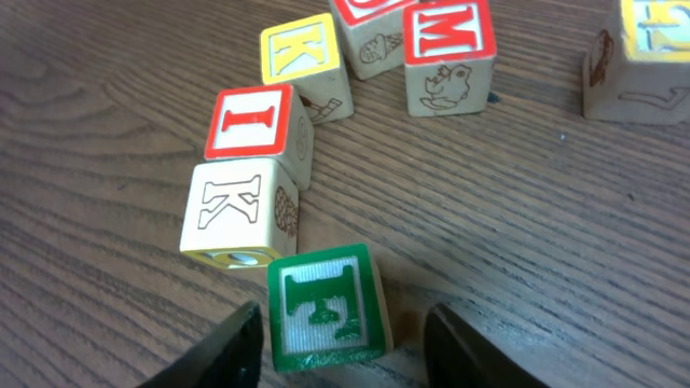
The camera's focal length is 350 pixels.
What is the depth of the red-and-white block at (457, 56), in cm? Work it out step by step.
True size ~ 2.9 cm
Edge pixels: (406, 59), (495, 55)
Size in the image = sqrt((495 - 406)**2 + (59 - 55)**2) = 89 px
Distance = focal length * true size / size in the image = 350 * 2.9 / 89 = 11.4 cm
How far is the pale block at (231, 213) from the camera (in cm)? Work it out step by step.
True size ~ 3.7 cm
Edge pixels: (185, 213), (297, 213)
Size in the image = 297 - 185 = 112 px
Distance = focal length * true size / size in the image = 350 * 3.7 / 112 = 11.6 cm
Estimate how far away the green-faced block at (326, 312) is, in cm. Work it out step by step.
True size ~ 2.9 cm
Edge pixels: (317, 251), (334, 363)
Size in the image = sqrt((334 - 317)**2 + (363 - 251)**2) = 113 px
Distance = focal length * true size / size in the image = 350 * 2.9 / 113 = 9.0 cm
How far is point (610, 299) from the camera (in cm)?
10.6
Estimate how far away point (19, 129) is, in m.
0.19
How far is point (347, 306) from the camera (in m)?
0.09
